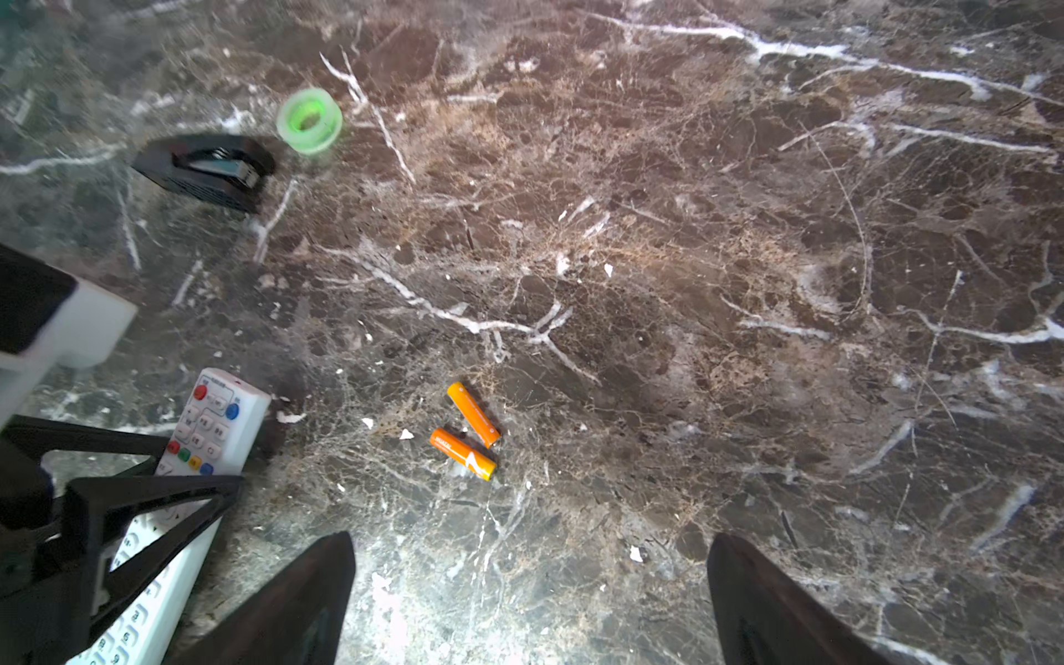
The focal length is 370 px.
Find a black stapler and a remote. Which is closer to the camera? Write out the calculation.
Black stapler: pixel (212, 167), depth: about 29.1 cm
Remote: pixel (216, 430), depth: about 21.4 cm
Depths: 21.4 < 29.1
Answer: remote
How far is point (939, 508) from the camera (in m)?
0.187
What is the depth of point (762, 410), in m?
0.211
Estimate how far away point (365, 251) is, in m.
0.277
